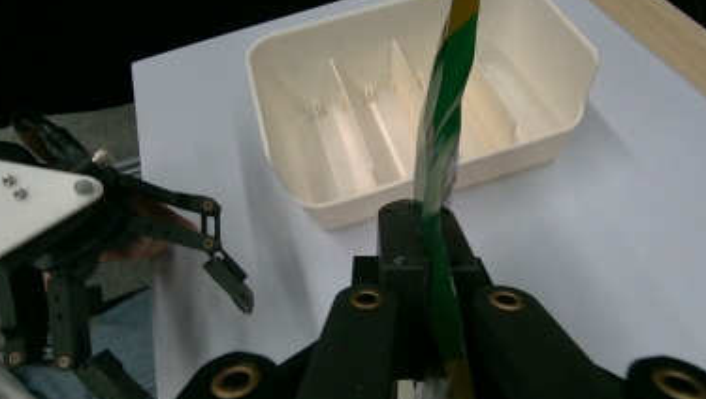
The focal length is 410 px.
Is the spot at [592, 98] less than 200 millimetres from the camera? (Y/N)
N
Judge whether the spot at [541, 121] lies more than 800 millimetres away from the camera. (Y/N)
N
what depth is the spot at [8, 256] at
The depth is 205 millimetres.
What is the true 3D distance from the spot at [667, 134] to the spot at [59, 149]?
I'd say 436 millimetres.
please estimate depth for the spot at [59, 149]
Somewhere near 221 millimetres.
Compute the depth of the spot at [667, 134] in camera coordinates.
About 332 millimetres from the camera.
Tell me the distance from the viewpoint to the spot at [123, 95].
It's about 1192 millimetres away.
